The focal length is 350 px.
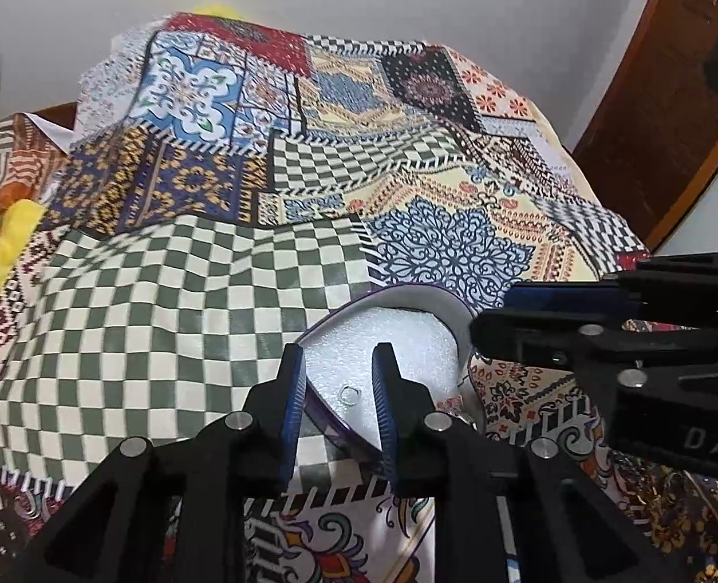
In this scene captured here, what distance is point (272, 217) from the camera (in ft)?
0.879

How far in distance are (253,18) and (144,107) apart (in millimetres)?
988

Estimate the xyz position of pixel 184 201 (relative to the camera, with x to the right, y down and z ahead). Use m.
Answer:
(-0.143, -0.073, 0.257)

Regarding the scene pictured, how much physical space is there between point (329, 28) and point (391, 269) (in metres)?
1.219

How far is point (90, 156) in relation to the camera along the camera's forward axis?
0.267 m

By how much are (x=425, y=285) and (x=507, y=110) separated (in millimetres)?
522

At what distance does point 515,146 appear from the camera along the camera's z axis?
504 mm

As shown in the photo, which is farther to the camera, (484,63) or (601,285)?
(484,63)

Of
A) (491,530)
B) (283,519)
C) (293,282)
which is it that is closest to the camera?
(491,530)

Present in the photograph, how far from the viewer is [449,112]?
506 mm

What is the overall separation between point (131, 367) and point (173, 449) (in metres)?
0.102

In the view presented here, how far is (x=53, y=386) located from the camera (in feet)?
0.422

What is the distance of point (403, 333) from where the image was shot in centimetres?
18.3

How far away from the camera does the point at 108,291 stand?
0.546 ft

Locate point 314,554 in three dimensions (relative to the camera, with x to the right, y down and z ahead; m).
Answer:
(-0.019, 0.122, 0.128)

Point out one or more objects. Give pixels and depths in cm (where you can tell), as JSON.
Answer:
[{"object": "wooden door", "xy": [671, 87]}, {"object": "purple-rimmed jewelry box", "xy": [386, 332], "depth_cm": 18.1}, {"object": "small silver ring", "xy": [351, 392]}]

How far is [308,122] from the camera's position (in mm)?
378

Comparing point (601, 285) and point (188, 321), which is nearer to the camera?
point (601, 285)
